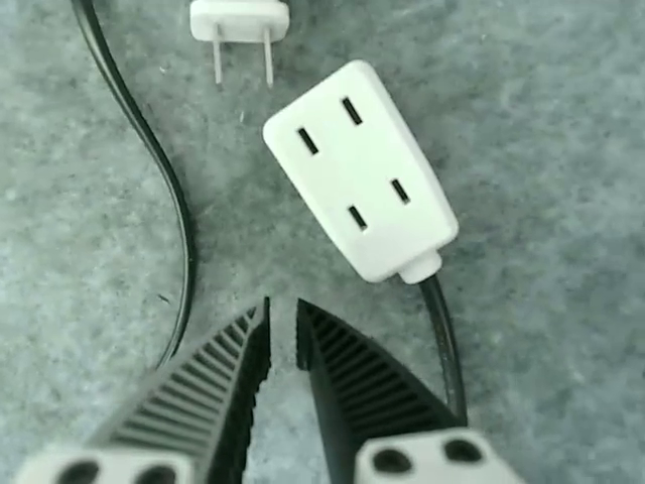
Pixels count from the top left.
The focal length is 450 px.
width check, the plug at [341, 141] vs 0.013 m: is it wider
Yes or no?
Yes.

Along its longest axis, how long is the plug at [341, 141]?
0.053 m.

